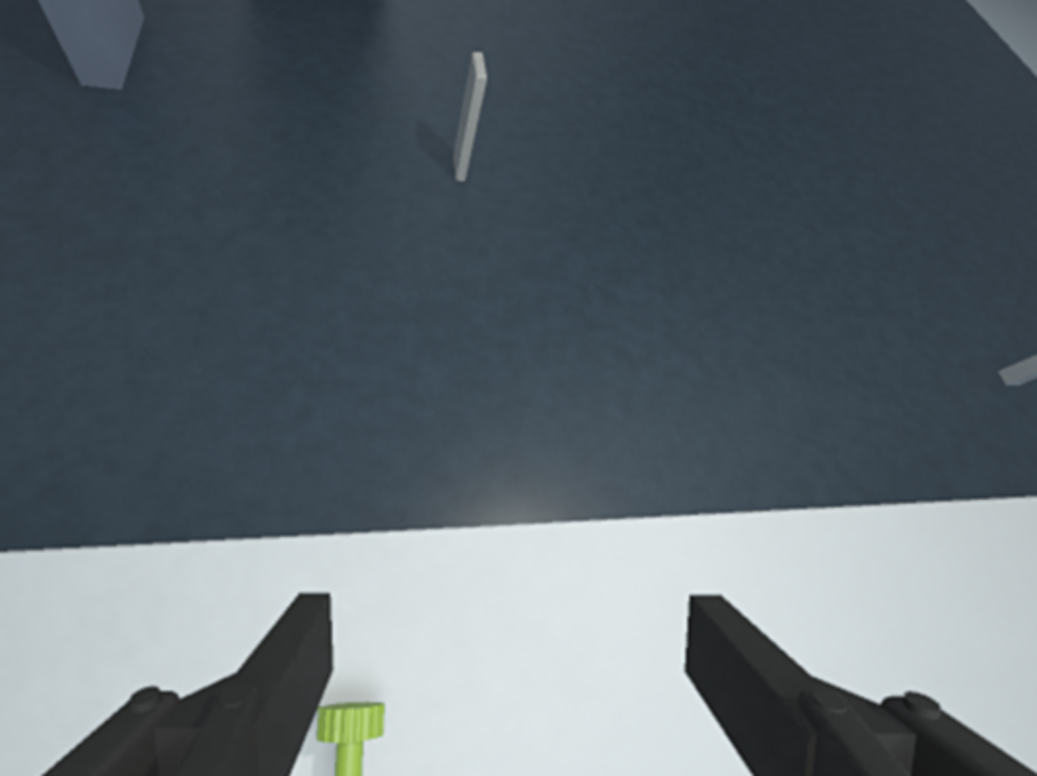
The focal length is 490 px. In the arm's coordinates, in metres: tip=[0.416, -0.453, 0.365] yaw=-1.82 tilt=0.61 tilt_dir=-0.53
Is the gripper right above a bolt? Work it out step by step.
Bolt: at (349, 765)
Spot straight below the gripper: (407, 641)
Offset right in the picture ≈ -0.039 m
Offset up in the picture ≈ -0.078 m
Picture right, in the arm's axes = (cos(yaw), sin(yaw)) = (cos(-1.82), sin(-1.82)) = (-0.247, -0.969)
Picture up, in the arm's axes = (-sin(yaw), cos(yaw)) = (0.969, -0.247)
Move = offset right * picture right + offset up * picture up = -0.039 * (-0.247, -0.969) + (-0.078) * (0.969, -0.247) = (-0.066, 0.057) m
New position = tip + move = (0.416, -0.453) + (-0.066, 0.057) = (0.350, -0.396) m
Length of the move = sqrt((-0.066)^2 + 0.057^2) = 0.087 m
Lined up (within 0.02 m)? 0.087 >= 0.02, so no
